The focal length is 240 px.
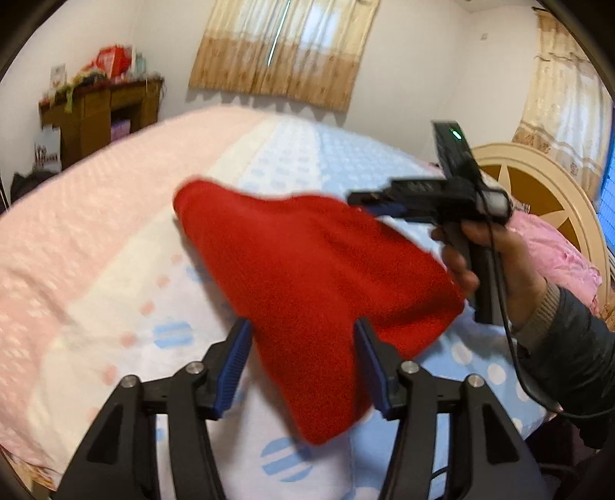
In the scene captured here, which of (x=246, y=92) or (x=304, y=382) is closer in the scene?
(x=304, y=382)

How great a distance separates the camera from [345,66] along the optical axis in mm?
1527

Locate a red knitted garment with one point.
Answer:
(307,277)

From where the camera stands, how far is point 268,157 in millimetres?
517

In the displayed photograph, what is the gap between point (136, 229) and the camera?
0.23 meters

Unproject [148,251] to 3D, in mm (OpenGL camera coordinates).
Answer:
(-158, 11, -208)

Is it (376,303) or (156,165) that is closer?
(376,303)

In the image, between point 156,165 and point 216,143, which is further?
point 216,143

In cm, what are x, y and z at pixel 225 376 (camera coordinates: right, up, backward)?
(-2.8, -4.2, -7.7)

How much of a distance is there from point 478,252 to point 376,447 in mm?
177

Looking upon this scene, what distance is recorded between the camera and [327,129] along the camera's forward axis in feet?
3.74

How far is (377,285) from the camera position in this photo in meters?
0.16

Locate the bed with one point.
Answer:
(96, 246)

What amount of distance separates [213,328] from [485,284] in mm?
233

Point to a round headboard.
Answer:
[538,180]

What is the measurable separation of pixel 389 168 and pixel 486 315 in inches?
30.15

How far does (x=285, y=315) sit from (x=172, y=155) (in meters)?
0.47

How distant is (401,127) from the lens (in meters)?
1.92

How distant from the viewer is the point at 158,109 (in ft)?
5.52

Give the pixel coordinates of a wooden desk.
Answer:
[100,112]

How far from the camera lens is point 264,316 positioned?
131 millimetres
